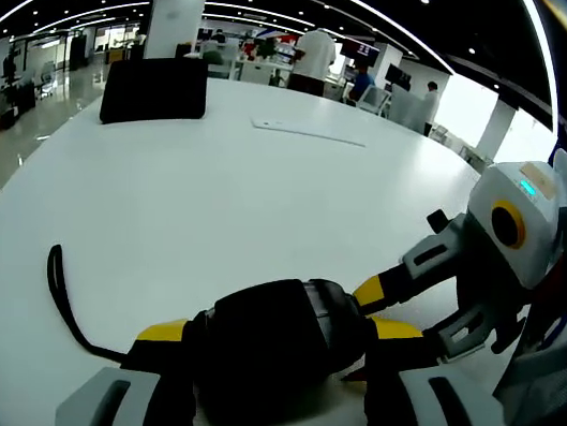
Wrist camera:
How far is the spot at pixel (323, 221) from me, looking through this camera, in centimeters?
I'd estimate 26.1cm.
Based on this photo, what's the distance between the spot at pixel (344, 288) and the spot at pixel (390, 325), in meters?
That's roughly 0.106m.
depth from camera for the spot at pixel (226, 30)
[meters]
Approximately 4.829m.
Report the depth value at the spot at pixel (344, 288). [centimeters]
It's about 19.4cm away.
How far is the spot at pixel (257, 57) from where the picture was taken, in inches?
112.3in.
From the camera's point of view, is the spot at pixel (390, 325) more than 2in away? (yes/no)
yes
